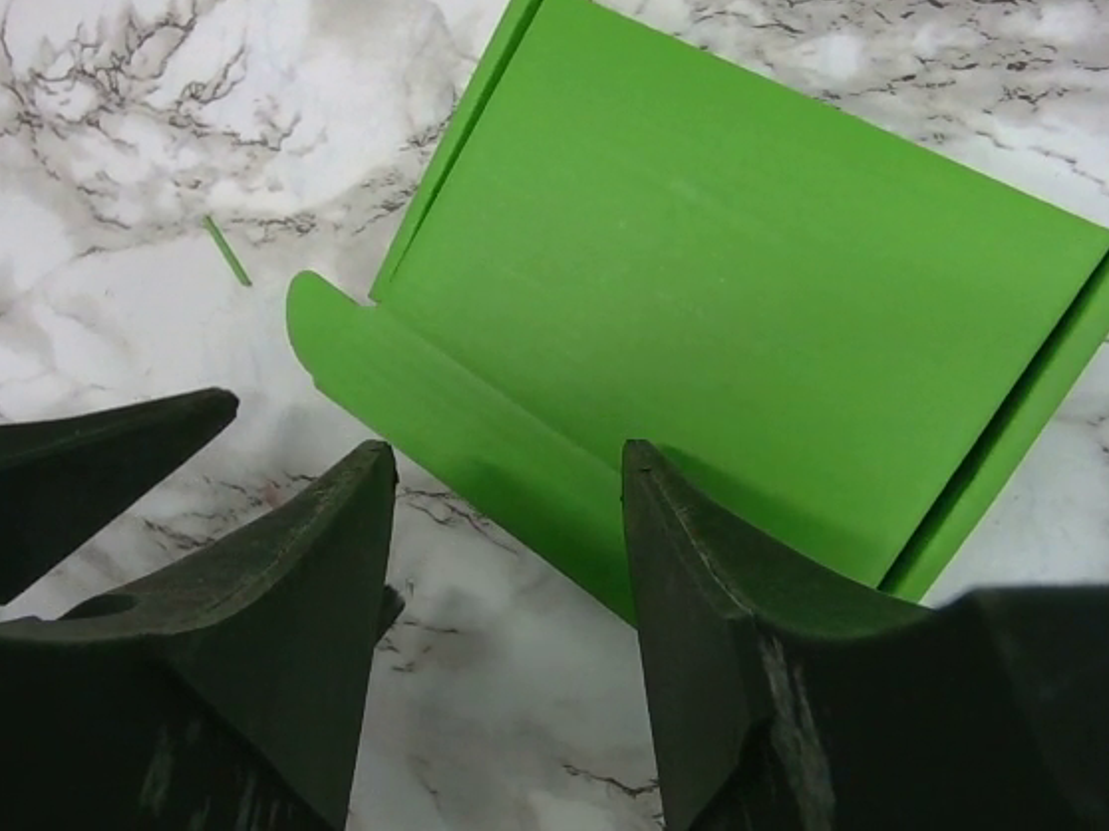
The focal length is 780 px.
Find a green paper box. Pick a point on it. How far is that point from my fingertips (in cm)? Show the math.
Where the fingertips would meet: pixel (505, 461), depth: about 14.9 cm
Green paper box: pixel (654, 245), depth: about 15.1 cm
Forward = object depth - fingertip depth = 15.1 - 14.9 = 0.2 cm
Right of the fingertips: about 2.9 cm
Down from the fingertips: about -4.1 cm
Straight-line distance = sqrt(forward^2 + right^2 + down^2) = sqrt(0.2^2 + 2.9^2 + (-4.1)^2) = 5.0 cm
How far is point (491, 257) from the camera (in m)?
0.167
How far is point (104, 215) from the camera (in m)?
0.256
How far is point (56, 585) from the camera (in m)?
0.264
